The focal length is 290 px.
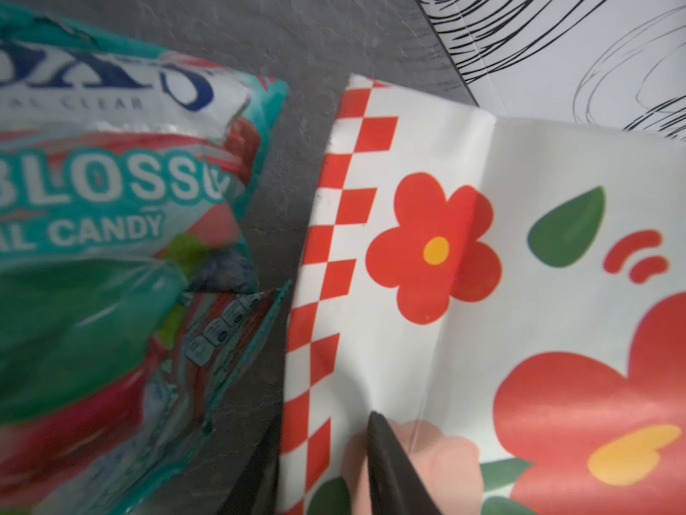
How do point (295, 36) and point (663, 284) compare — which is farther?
point (295, 36)

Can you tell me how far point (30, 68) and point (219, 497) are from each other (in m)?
0.168

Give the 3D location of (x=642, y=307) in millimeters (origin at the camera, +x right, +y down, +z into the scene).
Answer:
(85, 14, 86)

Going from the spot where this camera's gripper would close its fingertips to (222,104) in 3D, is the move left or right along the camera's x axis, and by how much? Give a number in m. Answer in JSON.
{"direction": "left", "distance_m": 0.030}

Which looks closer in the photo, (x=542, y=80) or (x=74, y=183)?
(x=74, y=183)

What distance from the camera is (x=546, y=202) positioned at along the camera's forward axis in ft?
0.297

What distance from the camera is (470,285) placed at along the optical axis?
0.101 m

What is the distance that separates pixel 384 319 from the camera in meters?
0.098

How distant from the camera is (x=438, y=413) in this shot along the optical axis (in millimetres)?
102

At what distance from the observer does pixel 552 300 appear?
91 millimetres

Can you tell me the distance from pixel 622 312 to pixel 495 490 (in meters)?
0.066

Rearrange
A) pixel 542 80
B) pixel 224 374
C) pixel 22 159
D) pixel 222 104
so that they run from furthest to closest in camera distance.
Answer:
pixel 542 80 > pixel 224 374 > pixel 222 104 > pixel 22 159

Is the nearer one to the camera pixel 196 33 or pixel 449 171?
pixel 449 171

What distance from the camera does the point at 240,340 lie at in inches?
4.45

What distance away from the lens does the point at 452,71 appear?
317 millimetres

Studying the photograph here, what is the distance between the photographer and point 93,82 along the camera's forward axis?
2.74 inches

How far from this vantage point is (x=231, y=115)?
8.3 cm

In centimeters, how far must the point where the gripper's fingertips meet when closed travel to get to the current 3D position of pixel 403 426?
2.6

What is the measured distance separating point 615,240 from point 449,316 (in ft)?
0.166

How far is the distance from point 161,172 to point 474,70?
426 mm

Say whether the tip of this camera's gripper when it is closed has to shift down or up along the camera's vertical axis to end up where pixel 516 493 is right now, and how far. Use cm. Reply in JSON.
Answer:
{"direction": "down", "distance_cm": 2.2}

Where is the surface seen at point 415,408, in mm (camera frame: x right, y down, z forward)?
(26, 50, 103)

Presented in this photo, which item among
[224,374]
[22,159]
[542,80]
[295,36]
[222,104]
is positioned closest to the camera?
[22,159]

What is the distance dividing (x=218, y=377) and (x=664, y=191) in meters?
0.151

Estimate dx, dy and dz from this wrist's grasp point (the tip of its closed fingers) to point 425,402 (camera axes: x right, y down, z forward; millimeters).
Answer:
(33, -3, 9)

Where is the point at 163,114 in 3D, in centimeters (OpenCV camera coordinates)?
(-4.5, -3.3, 7.0)

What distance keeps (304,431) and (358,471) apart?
2.5cm
